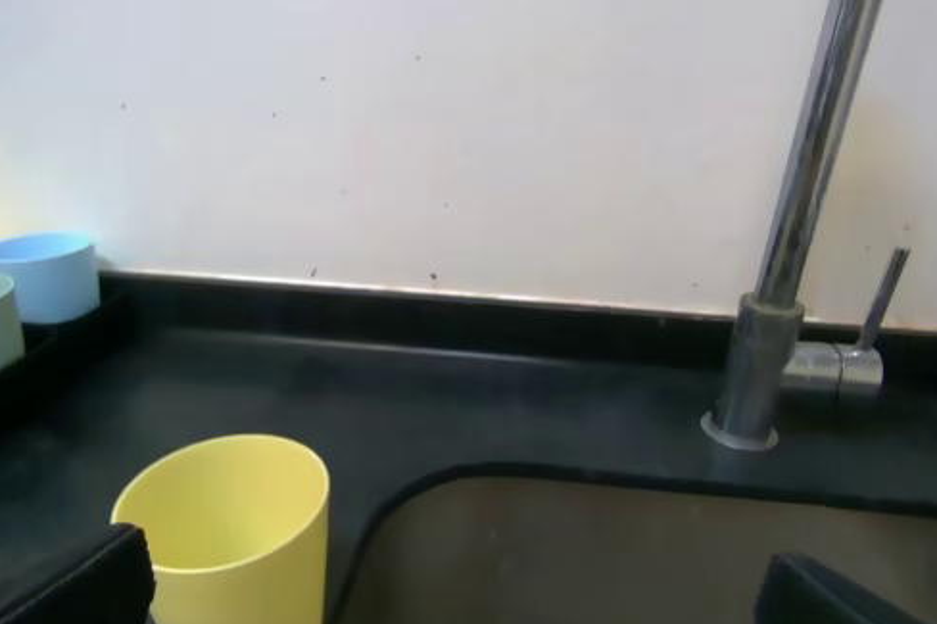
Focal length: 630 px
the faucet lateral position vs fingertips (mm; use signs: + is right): +180
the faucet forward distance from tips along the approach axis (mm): 249
